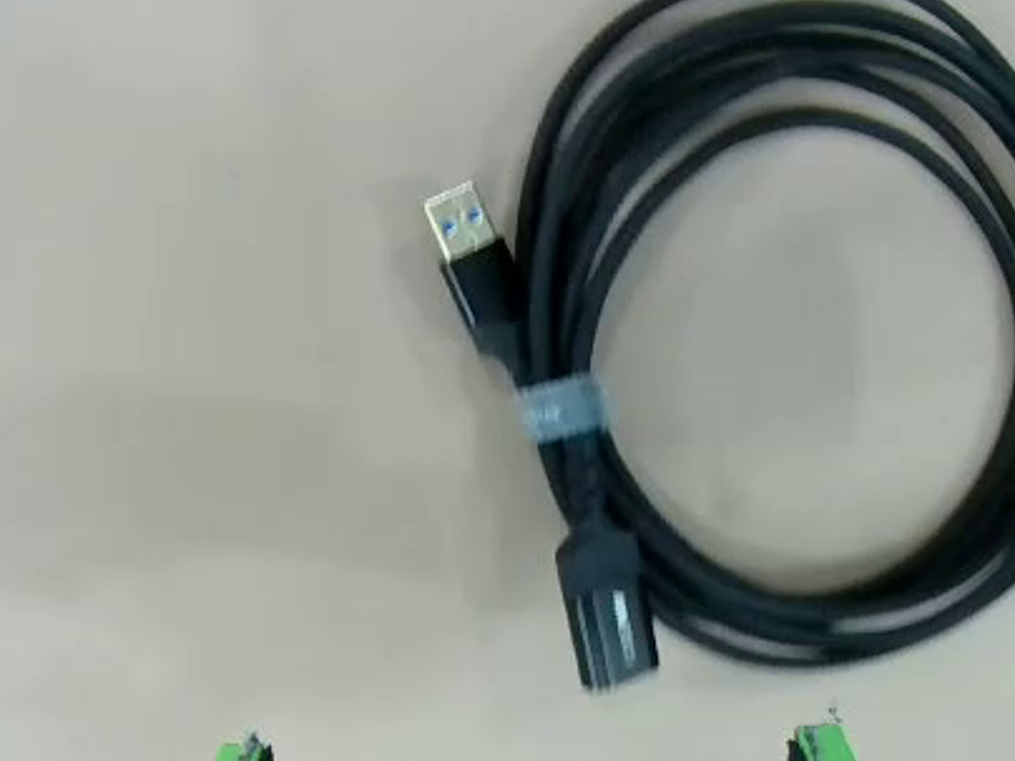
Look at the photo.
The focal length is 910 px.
Would a ruler show the black plug @ x=601, y=561 as wider than 0.03 metres? Reply YES or NO.

NO.

How long is it, the black plug @ x=601, y=561? Tell me briefly.

About 0.03 metres.

What's the z-distance of the black plug @ x=601, y=561 from the camera? Tell me briefly.

Depth: 0.18 metres.

